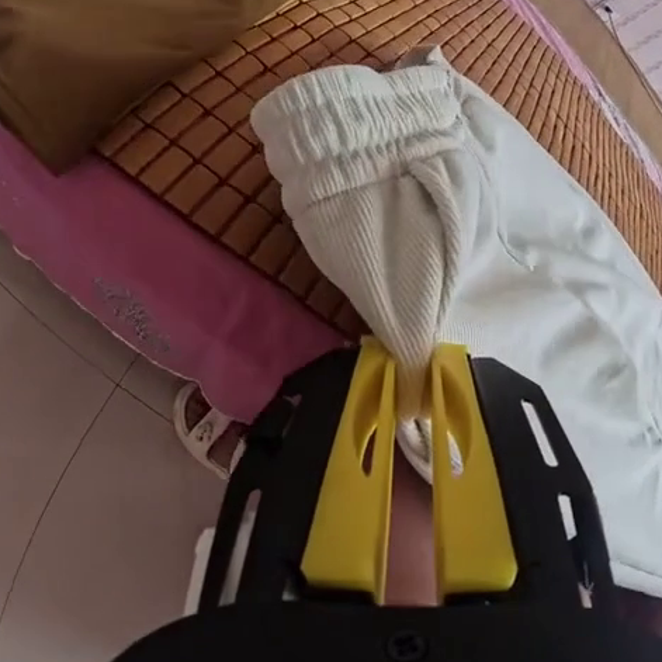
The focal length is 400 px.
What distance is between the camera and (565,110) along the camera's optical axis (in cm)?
55.1

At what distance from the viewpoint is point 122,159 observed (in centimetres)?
23.5

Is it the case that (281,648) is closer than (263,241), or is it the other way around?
(281,648)

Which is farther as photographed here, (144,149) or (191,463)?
(191,463)

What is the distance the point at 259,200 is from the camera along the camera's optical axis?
0.267 meters

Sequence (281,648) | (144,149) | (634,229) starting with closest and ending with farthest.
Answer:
(281,648) < (144,149) < (634,229)

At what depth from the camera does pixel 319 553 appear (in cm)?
6.4

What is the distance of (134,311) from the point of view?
0.296 meters

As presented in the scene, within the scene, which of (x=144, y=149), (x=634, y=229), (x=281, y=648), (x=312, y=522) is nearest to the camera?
(x=281, y=648)

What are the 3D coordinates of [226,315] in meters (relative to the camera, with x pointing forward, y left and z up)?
(0.266, 0.070, 0.010)

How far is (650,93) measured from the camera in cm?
106.9

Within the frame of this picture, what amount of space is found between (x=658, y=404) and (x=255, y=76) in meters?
0.668

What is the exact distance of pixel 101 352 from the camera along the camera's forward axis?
63.7cm

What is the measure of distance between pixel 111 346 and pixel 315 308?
0.533m

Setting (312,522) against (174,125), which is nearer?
(312,522)

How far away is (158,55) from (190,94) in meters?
0.041

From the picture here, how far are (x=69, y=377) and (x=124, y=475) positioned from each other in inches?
7.27

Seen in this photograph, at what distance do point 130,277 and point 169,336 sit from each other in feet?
0.200

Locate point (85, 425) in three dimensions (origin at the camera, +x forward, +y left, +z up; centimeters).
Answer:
(59.9, 41.9, -15.0)

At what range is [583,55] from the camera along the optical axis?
745 millimetres

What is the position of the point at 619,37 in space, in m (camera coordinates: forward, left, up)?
(1.121, -1.163, 1.320)

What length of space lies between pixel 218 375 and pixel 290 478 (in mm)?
255

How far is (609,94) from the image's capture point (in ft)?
2.456
